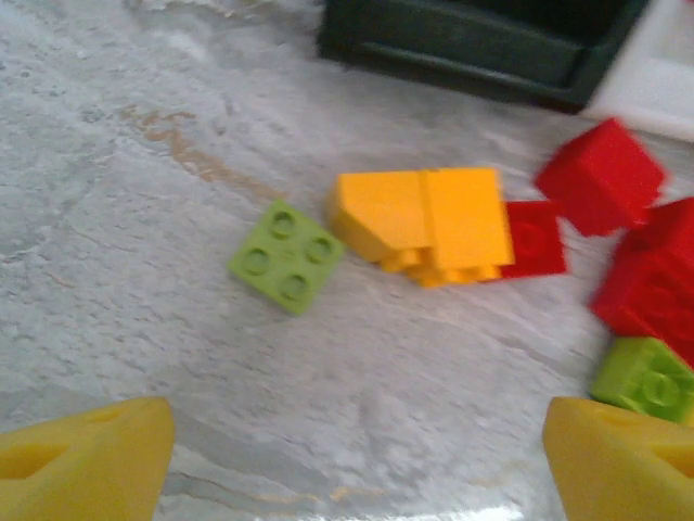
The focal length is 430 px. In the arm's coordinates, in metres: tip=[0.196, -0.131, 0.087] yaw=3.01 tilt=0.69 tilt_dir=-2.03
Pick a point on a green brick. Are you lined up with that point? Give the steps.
Green brick: pixel (286, 256)
Going straight down, the gripper lands at: (308, 390)
Gap right in the picture ≈ -0.011 m
Gap up in the picture ≈ 0.048 m
Picture right, in the arm's axes = (cos(yaw), sin(yaw)) = (cos(3.01), sin(3.01)) = (-0.991, 0.131)
Picture up, in the arm's axes = (-sin(yaw), cos(yaw)) = (-0.131, -0.991)
Move = gap right · picture right + gap up · picture up = -0.011 · (-0.991, 0.131) + 0.048 · (-0.131, -0.991) = (0.005, -0.049) m
Target = tip + move = (0.196, -0.131) + (0.005, -0.049) = (0.201, -0.180) m
Length of the move = √(0.005² + (-0.049)²) = 0.049 m
Lined up (within 0.02 m)? 0.049 ≥ 0.02, so no
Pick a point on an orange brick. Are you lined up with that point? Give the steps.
Orange brick: pixel (426, 223)
Going straight down, the gripper lands at: (308, 390)
Gap right in the picture ≈ 0.037 m
Gap up in the picture ≈ 0.060 m
Picture right, in the arm's axes = (cos(yaw), sin(yaw)) = (cos(3.01), sin(3.01)) = (-0.991, 0.131)
Picture up, in the arm's axes = (-sin(yaw), cos(yaw)) = (-0.131, -0.991)
Move = gap right · picture right + gap up · picture up = 0.037 · (-0.991, 0.131) + 0.060 · (-0.131, -0.991) = (-0.045, -0.055) m
Target = tip + move = (0.196, -0.131) + (-0.045, -0.055) = (0.151, -0.186) m
Length of the move = √((-0.045)² + (-0.055)²) = 0.071 m
Lined up (within 0.02 m)? 0.071 ≥ 0.02, so no
